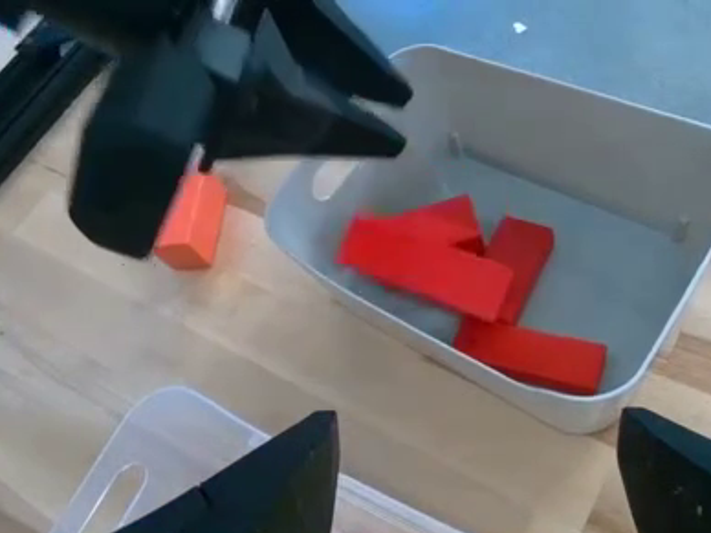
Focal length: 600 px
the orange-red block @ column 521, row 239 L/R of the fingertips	Right
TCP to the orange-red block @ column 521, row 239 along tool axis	24 centimetres
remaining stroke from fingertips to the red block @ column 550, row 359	18 centimetres
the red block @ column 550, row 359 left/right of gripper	Right
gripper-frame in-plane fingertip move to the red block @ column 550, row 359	5 centimetres to the right and 6 centimetres down
